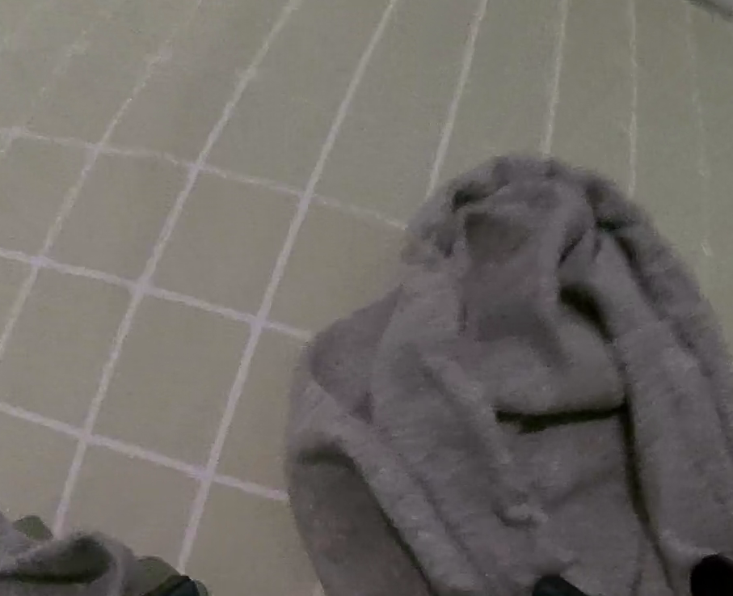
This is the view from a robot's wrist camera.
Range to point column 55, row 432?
14.7 cm
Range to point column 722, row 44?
27.6 cm
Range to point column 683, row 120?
23.7 cm
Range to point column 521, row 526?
13.3 cm
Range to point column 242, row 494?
14.8 cm
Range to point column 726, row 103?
25.2 cm
